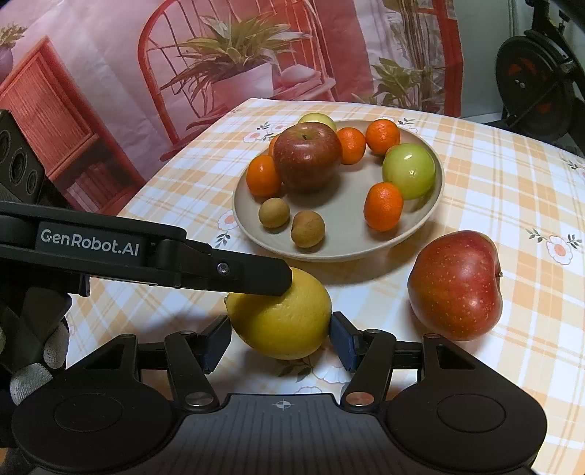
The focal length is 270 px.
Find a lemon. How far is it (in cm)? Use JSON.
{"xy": [289, 325], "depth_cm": 12.2}
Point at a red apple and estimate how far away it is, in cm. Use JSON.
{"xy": [307, 151], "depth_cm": 21.6}
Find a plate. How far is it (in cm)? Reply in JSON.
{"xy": [348, 239], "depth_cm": 21.2}
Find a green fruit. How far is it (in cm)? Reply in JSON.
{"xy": [407, 167], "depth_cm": 18.8}
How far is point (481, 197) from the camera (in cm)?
19.6
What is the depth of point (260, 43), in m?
0.461
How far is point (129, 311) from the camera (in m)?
0.249
